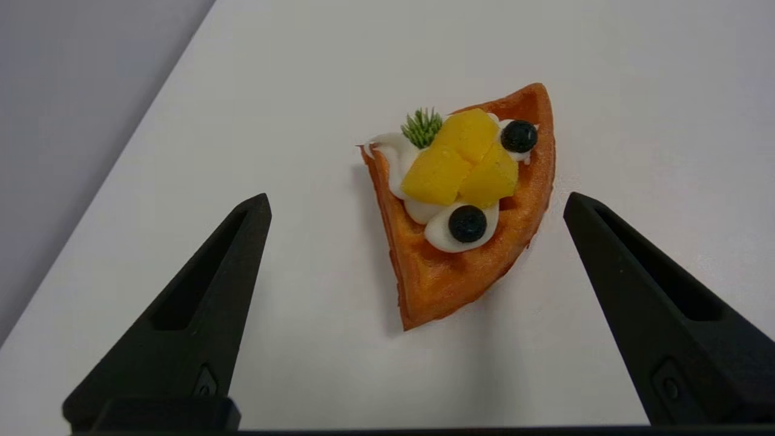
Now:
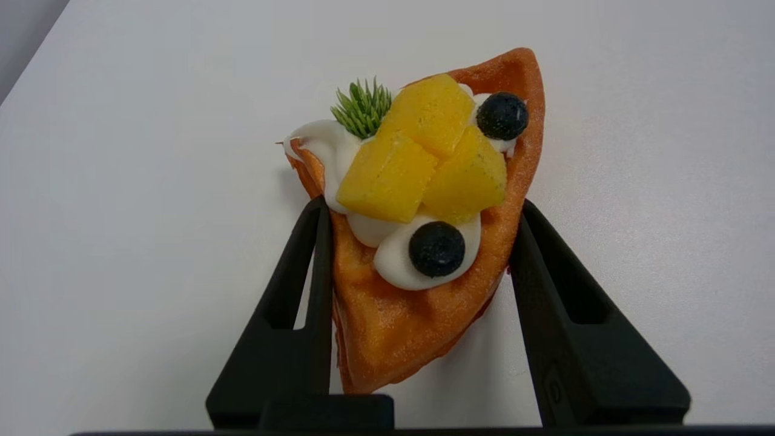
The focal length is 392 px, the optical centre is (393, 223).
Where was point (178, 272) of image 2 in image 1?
[280, 237]
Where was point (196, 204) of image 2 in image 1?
[293, 189]
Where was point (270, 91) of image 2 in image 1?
[349, 108]
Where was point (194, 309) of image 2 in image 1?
[290, 263]
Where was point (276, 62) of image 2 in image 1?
[354, 86]
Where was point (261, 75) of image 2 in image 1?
[343, 96]
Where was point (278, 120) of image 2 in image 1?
[354, 130]
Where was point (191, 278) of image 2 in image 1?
[288, 241]
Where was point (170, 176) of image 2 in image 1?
[275, 168]
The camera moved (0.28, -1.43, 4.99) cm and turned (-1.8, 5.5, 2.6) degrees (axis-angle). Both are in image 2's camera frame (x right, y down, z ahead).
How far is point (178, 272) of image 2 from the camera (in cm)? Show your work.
Same point in image 1: (280, 237)
Lens distortion: small
Without the rotation = (280, 237) rotated by (1.8, -5.5, -2.6) degrees = (239, 231)
Shift in x = 239 − 178 = 61 px
Pixels from centre = 239 − 393 = -154 px
Depth = (focal length × move right − pixels from centre × move ahead) ÷ shift = (392 × 0.28 − (-154) × 4.99) ÷ 61 = (109.76 − (-768.46)) ÷ 61 = 878.22 ÷ 61 = 14.4 cm
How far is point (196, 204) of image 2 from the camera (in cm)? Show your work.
Same point in image 1: (293, 189)
Lens distortion: small
Without the rotation = (293, 189) rotated by (1.8, -5.5, -2.6) degrees = (250, 181)
Shift in x = 250 − 196 = 54 px
Pixels from centre = 250 − 393 = -143 px
Depth = (focal length × move right − pixels from centre × move ahead) ÷ shift = (392 × 0.28 − (-143) × 4.99) ÷ 54 = (109.76 − (-713.57)) ÷ 54 = 823.33 ÷ 54 = 15.2 cm
